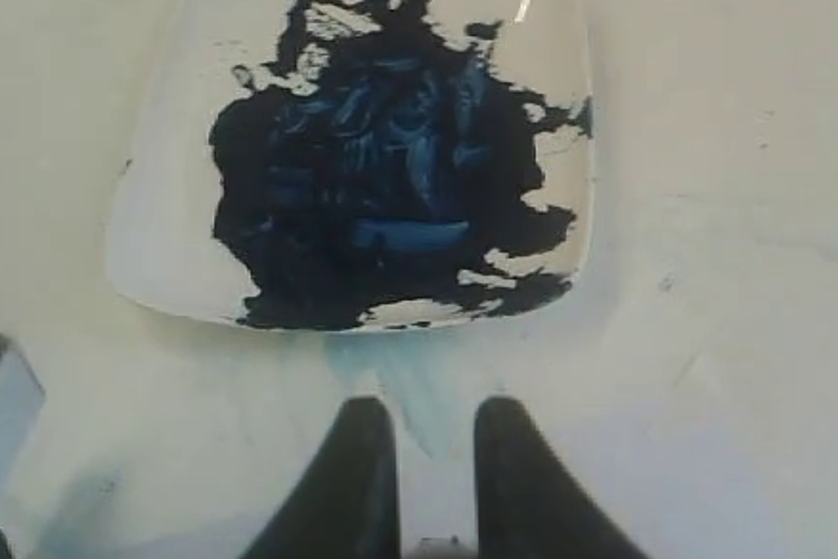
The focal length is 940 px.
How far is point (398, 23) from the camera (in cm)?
55.5
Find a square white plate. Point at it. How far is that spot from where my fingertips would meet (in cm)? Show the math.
Where the fingertips would meet: at (428, 486), depth ≈ 12.0 cm
Square white plate: at (364, 152), depth ≈ 50.1 cm
Ahead = object depth − fingertip depth = 50.1 − 12.0 = 38.1 cm
Right of the fingertips ≈ -2.9 cm
Down from the fingertips ≈ -7.0 cm
Distance = √(ahead² + right² + down²) = √(38.1² + (-2.9)² + (-7.0)²) = 38.8 cm
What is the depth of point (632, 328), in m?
0.437
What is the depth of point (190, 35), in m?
0.558
